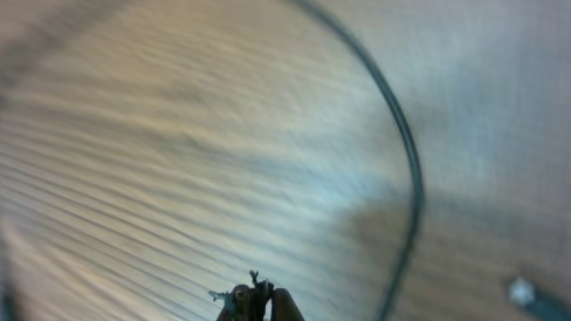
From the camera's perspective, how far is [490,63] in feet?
0.529

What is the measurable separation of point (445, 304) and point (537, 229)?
0.160 ft

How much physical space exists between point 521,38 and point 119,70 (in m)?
0.197

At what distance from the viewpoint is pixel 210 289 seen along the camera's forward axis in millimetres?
197

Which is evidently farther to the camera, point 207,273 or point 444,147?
point 207,273

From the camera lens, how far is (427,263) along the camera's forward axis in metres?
0.168

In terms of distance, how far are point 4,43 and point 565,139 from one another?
1.018ft

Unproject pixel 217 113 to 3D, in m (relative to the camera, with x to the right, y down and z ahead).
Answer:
(-0.036, -0.024, 0.195)

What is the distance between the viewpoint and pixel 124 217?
0.211 m

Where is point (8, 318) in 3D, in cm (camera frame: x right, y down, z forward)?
(-18.1, 10.3, 23.6)

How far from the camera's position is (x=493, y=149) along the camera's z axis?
0.529 ft

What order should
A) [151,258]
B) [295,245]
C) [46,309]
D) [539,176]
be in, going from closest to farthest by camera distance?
[539,176] → [295,245] → [151,258] → [46,309]

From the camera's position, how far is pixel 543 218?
15.6 centimetres

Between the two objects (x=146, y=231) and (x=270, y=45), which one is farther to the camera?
(x=146, y=231)

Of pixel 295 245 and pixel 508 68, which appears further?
pixel 295 245

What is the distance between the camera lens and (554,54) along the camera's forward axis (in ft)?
0.509

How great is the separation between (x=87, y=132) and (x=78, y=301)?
0.333 feet

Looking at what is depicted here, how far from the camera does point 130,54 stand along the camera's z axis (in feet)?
0.686

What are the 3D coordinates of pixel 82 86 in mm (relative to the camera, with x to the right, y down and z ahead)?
(-120, -44, 218)

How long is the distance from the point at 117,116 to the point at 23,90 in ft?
0.244

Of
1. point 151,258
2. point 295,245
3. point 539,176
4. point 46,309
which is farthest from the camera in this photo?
point 46,309

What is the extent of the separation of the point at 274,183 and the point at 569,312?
133 mm

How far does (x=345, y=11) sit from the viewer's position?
177 millimetres
